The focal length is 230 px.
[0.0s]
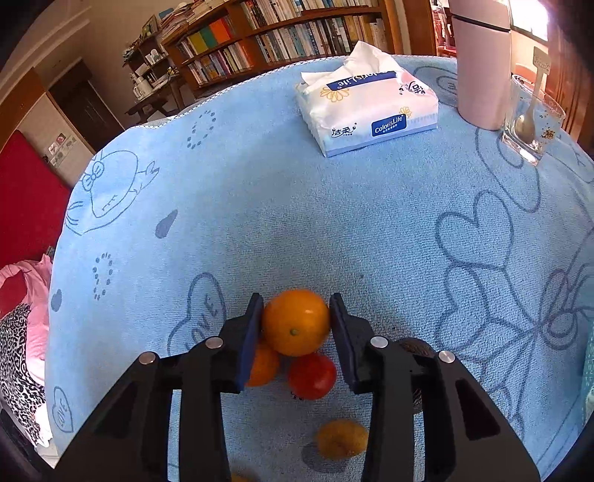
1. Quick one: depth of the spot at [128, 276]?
Around 0.202 meters.
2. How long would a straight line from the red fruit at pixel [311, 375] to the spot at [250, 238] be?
Around 0.110 meters.
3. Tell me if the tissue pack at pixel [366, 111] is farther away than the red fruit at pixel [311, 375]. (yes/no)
Yes.
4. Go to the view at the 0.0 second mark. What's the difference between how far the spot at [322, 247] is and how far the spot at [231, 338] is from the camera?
Around 0.071 meters.
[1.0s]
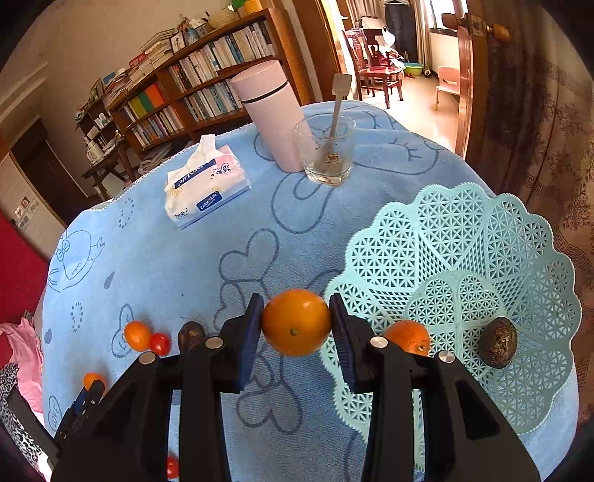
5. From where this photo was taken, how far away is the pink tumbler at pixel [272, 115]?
Around 0.244 meters.
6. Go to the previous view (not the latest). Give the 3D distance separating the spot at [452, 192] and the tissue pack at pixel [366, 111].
Around 0.095 meters.
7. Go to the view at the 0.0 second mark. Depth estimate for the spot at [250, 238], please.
Around 0.175 meters.
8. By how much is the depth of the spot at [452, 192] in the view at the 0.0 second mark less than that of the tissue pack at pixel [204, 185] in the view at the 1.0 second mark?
0.151 meters.
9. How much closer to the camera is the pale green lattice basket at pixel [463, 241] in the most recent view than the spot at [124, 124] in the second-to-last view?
2.883 meters.
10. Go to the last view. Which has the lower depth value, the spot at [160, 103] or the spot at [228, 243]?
The spot at [228, 243].
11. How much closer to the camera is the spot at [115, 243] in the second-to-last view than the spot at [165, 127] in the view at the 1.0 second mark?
1.154 meters.
